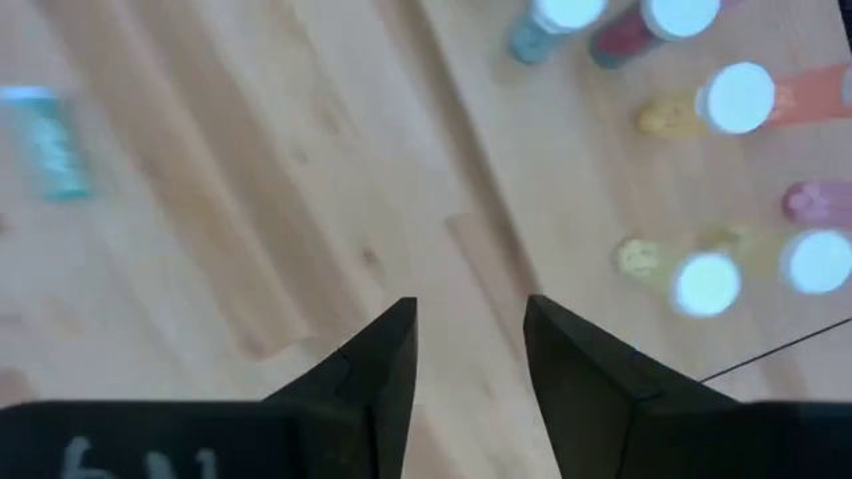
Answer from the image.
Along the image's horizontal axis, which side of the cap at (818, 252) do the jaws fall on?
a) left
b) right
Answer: a)
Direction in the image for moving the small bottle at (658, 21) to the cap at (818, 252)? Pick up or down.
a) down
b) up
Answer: a)
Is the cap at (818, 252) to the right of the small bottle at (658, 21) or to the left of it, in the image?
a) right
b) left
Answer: a)
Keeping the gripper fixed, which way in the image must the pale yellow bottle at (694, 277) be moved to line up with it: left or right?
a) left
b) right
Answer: a)
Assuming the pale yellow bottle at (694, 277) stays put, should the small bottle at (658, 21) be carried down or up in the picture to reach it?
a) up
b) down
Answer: b)
